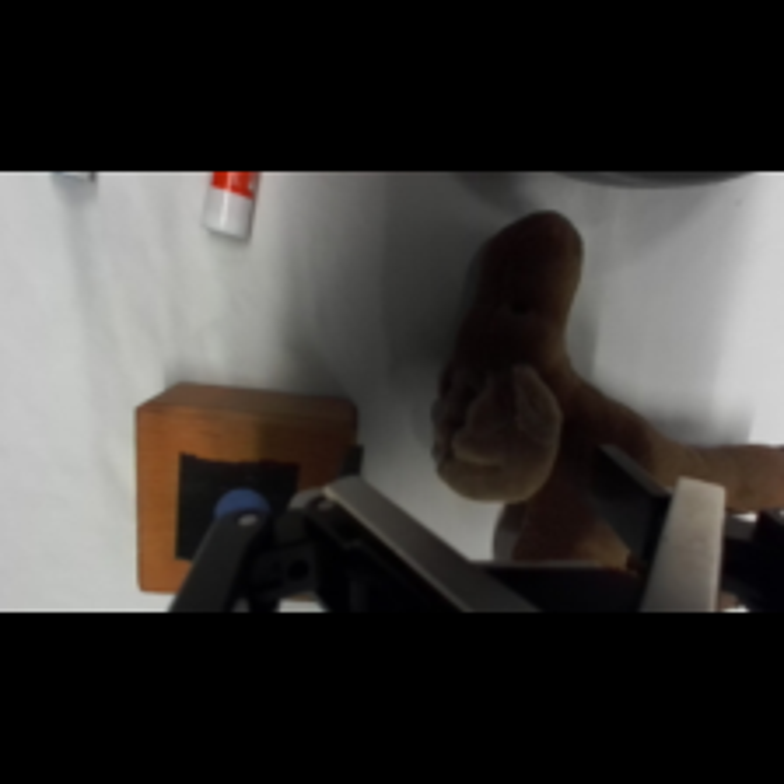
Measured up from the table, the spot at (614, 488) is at 0.093m.
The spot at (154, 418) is 0.035m above the table.
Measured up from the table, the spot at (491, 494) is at 0.041m.
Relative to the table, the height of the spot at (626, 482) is 0.098m.
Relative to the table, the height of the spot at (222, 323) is 0.000m.
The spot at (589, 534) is 0.051m above the table.
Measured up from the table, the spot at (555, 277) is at 0.043m.
